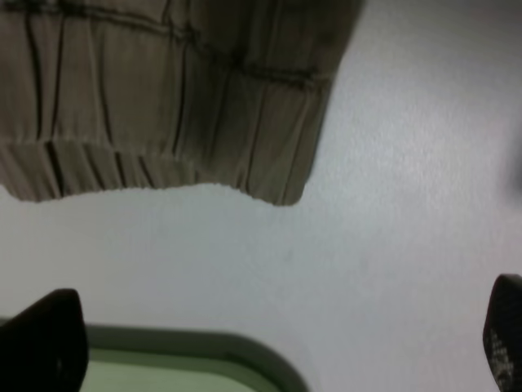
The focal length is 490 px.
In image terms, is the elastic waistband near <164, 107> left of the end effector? yes
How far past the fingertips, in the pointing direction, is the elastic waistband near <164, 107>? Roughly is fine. 2 inches
